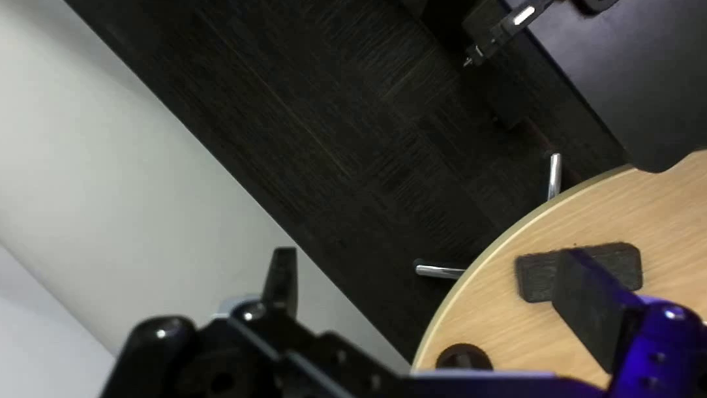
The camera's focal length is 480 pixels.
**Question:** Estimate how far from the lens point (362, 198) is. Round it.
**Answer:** 1.3 m.

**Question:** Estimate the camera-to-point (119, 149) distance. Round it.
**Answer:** 0.9 m.

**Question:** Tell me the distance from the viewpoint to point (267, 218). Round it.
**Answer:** 1.2 m.

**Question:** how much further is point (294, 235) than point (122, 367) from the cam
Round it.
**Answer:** 1.2 m.

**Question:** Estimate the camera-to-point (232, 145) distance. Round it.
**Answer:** 1.3 m.

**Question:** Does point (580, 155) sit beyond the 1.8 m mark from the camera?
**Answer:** No.

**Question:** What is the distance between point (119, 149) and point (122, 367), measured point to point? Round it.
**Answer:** 0.9 m.

